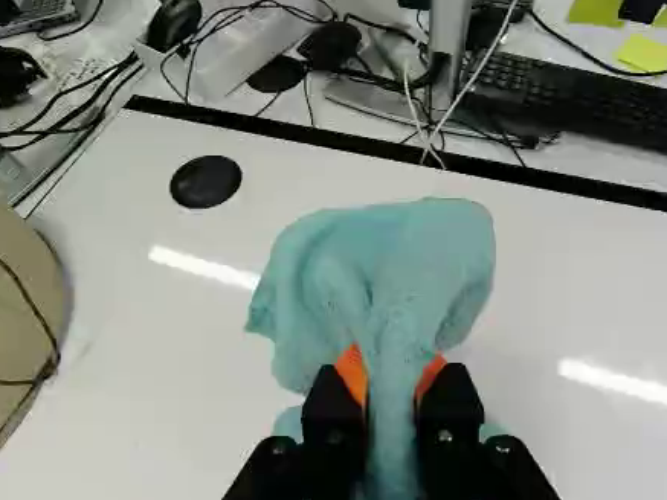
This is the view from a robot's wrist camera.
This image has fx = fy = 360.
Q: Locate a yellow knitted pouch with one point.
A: No yellow knitted pouch in view, so I can't say.
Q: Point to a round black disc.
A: (206, 182)
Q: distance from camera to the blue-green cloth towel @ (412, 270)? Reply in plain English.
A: Its depth is about 0.140 m.
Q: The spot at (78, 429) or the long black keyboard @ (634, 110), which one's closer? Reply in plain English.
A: The spot at (78, 429) is in front.
